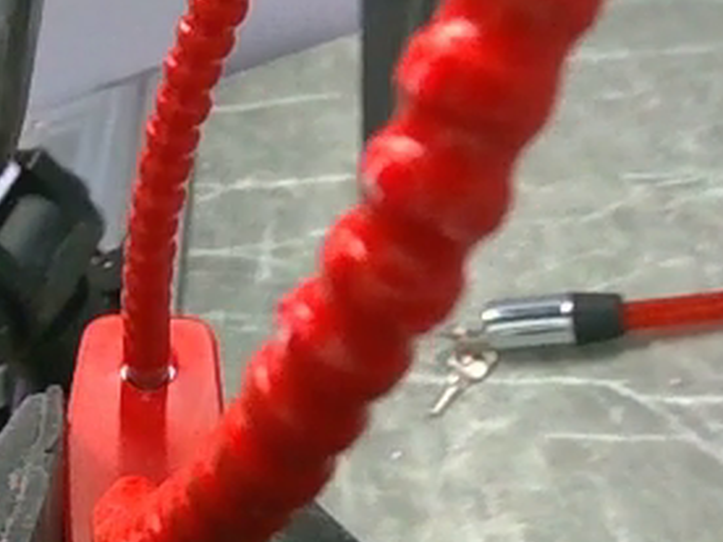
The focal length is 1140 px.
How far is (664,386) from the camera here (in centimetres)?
51.7

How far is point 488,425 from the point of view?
53.2cm

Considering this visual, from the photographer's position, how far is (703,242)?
1.850 feet

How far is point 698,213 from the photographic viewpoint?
0.579 metres

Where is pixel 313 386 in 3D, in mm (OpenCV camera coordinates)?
(-3, 6, 62)

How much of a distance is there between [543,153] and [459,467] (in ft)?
0.667

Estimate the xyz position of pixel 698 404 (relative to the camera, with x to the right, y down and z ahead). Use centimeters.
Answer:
(14.0, 5.7, 50.6)

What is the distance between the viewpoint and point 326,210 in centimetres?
67.1

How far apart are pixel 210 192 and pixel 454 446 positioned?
0.272 meters

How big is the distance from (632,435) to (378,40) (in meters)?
0.364

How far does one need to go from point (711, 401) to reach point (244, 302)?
255 millimetres

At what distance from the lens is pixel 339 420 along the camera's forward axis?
0.063 meters

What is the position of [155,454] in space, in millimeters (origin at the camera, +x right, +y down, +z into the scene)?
(-22, 20, 120)

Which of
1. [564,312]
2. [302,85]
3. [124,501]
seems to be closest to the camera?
[124,501]

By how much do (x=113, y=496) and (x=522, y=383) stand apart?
445 millimetres

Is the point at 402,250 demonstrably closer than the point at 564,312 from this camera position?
Yes

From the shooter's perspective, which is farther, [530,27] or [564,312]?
[564,312]

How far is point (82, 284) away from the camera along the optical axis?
22.79 inches

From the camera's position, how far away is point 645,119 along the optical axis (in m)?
0.637

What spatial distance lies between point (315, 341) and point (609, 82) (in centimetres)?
63.1

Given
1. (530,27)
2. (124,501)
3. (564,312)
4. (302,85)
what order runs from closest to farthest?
(530,27)
(124,501)
(564,312)
(302,85)

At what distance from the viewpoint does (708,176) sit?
0.593 m
